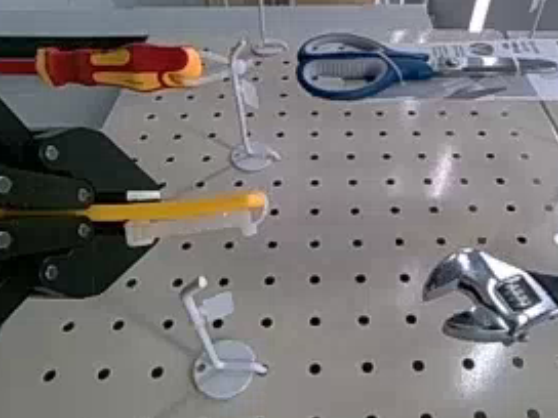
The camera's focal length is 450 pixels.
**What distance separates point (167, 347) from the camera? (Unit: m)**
0.262 meters.

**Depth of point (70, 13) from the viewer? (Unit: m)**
0.579 meters.

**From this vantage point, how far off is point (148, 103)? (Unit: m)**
0.426 meters.

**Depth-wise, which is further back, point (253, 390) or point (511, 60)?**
Point (511, 60).

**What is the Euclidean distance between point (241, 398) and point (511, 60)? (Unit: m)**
0.275 meters.

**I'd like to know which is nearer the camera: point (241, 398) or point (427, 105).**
Point (241, 398).

